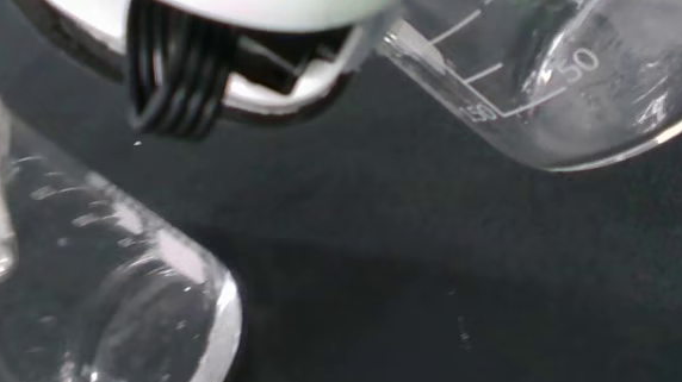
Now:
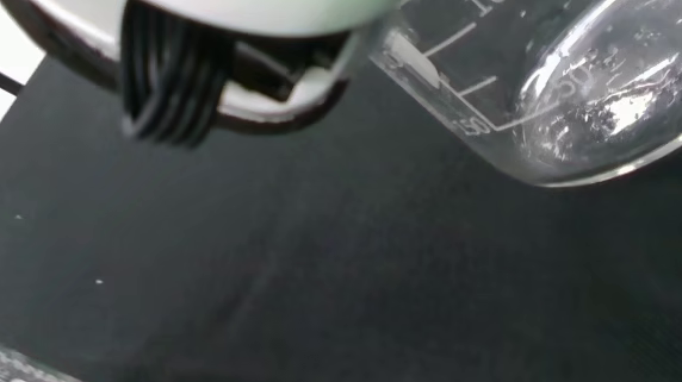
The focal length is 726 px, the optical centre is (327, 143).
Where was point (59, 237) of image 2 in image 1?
[69, 92]
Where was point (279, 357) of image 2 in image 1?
[379, 235]
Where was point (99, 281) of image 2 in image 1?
[141, 144]
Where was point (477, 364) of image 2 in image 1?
[583, 259]
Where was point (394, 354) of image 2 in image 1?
[501, 243]
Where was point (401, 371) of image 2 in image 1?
[509, 258]
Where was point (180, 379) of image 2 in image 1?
[267, 241]
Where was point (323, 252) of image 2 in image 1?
[416, 153]
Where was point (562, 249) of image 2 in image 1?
[658, 181]
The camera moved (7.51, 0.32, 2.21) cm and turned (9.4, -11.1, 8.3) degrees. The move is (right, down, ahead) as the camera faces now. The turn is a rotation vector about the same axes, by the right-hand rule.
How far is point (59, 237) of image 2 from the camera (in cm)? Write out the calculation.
Match in image 1: (69, 92)
Lens distortion: small
Corrected for the turn = (69, 92) rotated by (-9.4, 11.1, -8.3) degrees = (222, 237)
Parallax in x = 222 - 59 = 163 px
Pixels from centre = 222 - 327 = -105 px
Depth = (focal length · move right - pixels from centre · move ahead) / parallax = (726 · 7.51 - (-105) · 2.21) / 163 = (5452.26 - (-232.05)) / 163 = 5684.31 / 163 = 34.9 cm
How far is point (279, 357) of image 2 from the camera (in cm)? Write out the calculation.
Match in image 1: (379, 235)
Lens distortion: small
Corrected for the turn = (379, 235) rotated by (-9.4, 11.1, -8.3) degrees = (551, 345)
Parallax in x = 551 - 279 = 272 px
Pixels from centre = 551 - 327 = 224 px
Depth = (focal length · move right - pixels from centre · move ahead) / parallax = (726 · 7.51 - 224 · 2.21) / 272 = (5452.26 - 495.04) / 272 = 4957.22 / 272 = 18.2 cm
